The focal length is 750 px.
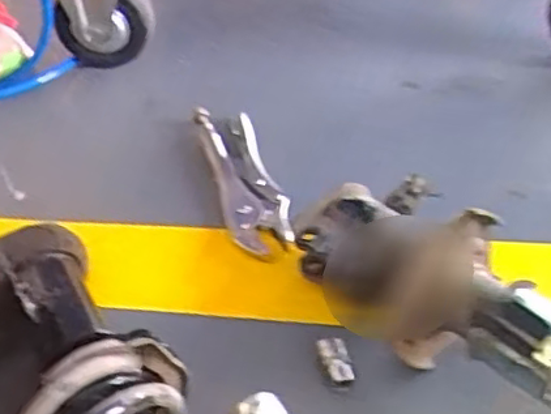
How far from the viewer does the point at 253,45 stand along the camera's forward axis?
38.20 inches

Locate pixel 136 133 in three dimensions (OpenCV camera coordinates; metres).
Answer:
(-0.163, -0.086, 0.870)

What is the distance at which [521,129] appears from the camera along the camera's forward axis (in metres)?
0.802

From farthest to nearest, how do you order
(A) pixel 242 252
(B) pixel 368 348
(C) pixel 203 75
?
(C) pixel 203 75 > (A) pixel 242 252 > (B) pixel 368 348

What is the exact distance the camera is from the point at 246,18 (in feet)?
3.316

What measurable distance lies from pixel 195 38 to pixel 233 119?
213 mm

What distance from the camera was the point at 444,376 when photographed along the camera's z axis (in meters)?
0.600

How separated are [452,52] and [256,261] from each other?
1.340ft

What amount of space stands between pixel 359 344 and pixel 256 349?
98 millimetres

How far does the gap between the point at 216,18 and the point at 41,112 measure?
28.5cm

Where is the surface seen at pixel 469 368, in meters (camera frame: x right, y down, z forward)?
(0.152, 0.127, 0.598)

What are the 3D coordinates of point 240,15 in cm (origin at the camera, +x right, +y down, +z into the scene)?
(-4.8, -26.4, 102.2)

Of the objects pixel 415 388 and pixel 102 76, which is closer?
pixel 415 388

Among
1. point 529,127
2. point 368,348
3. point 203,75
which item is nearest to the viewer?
point 368,348

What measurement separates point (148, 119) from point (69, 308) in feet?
1.218

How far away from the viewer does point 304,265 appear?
668 millimetres

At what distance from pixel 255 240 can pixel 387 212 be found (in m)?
0.131

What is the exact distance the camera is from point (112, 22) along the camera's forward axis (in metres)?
0.904

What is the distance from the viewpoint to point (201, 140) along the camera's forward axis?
81.6cm

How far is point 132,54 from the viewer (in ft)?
3.147

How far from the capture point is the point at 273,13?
3.277 ft

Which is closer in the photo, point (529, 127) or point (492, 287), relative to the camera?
point (492, 287)

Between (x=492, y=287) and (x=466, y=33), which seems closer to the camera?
(x=492, y=287)
